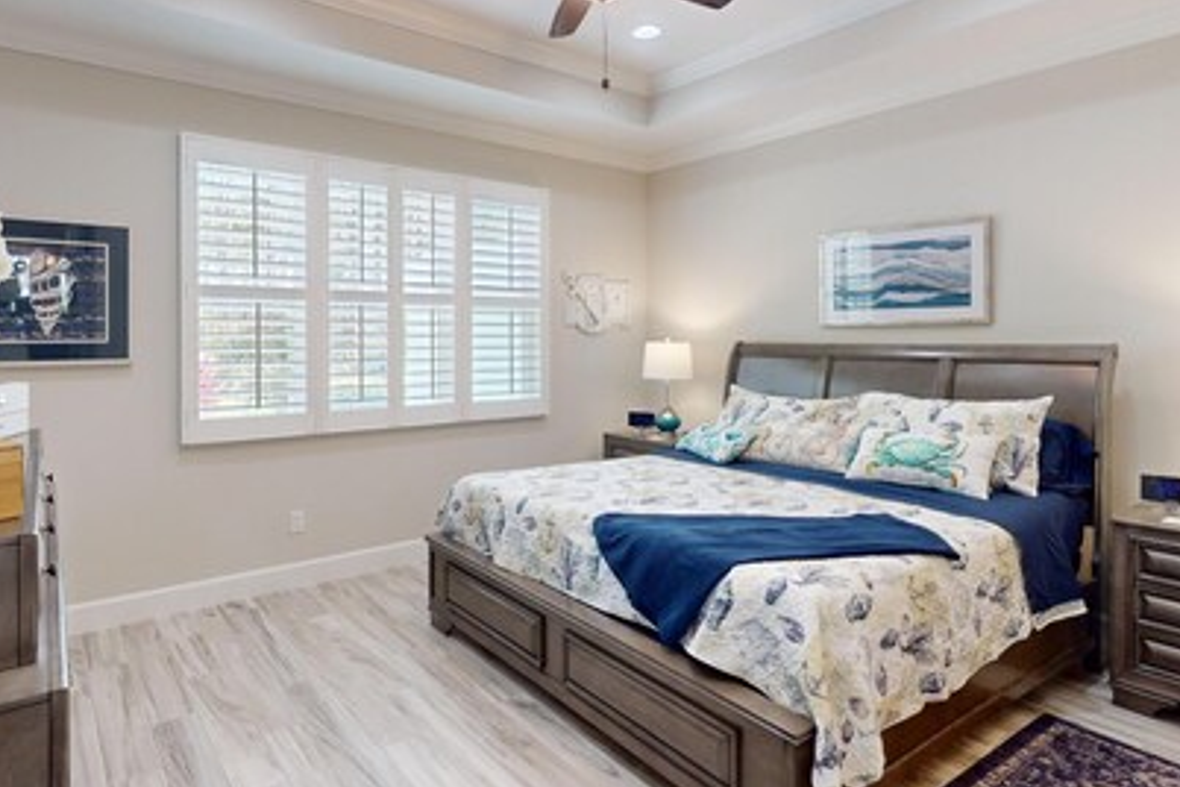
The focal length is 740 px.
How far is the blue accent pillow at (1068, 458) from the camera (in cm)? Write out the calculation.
Edges: (1068, 422), (1068, 496)
True size ≈ 32.2 cm
Apparent size = 496 - 422 = 74 px
Distance = focal length × true size / apparent size = 740 × 32.2 / 74 = 322.0 cm
